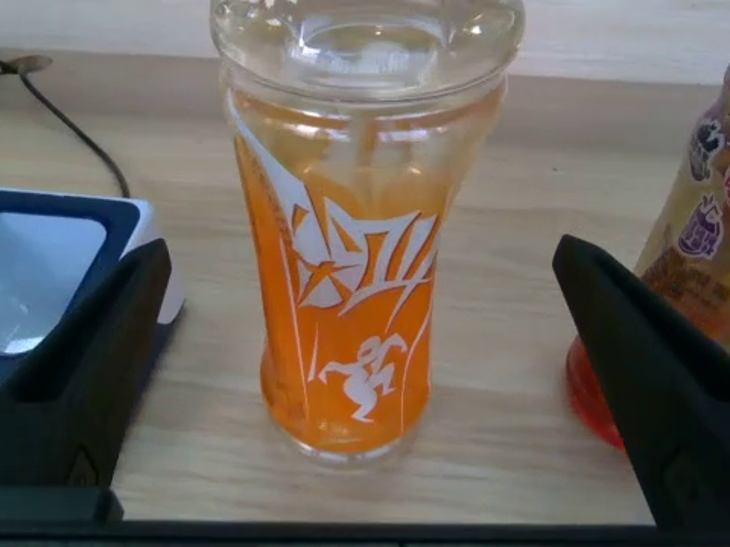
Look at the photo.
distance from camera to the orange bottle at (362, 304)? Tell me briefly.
The estimated depth of the orange bottle at (362, 304) from the camera is 138 mm.
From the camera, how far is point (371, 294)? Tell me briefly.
Relative to the camera, point (371, 294) sits at a depth of 135 mm.
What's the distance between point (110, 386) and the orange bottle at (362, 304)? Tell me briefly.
Measured in 3D, the distance from point (110, 386) to the orange bottle at (362, 304) is 70 mm.
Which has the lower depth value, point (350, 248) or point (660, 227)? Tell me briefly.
Between point (350, 248) and point (660, 227), the lens is nearest to point (350, 248).
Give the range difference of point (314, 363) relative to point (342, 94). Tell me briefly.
Relative to the camera, point (314, 363) is deeper than point (342, 94) by 66 mm.
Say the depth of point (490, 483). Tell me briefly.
Point (490, 483) has a depth from the camera of 206 mm.
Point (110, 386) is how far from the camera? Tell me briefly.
Point (110, 386) sits 85 mm from the camera.
